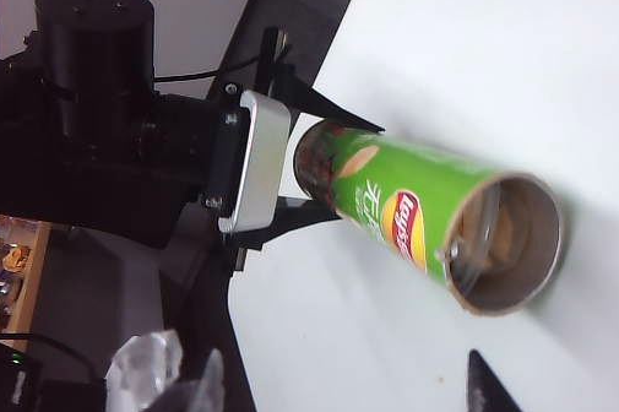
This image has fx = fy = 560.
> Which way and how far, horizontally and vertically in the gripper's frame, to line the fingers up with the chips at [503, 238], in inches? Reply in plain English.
Move the gripper 2.4 in right and 4.2 in down.
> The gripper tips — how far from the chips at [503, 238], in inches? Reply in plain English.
That's about 7.8 in.
